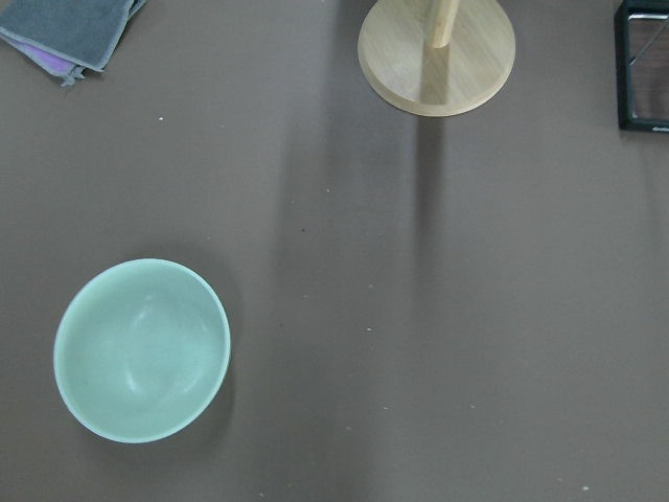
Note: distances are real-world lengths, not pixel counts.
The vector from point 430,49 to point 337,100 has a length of 10.1 cm.
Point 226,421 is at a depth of 39.9 cm.
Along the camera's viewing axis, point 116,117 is 47.8 cm out.
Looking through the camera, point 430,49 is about 46.2 cm away.
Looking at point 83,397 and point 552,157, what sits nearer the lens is point 83,397.
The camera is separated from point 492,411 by 38.8 cm.
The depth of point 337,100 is 46.8 cm.
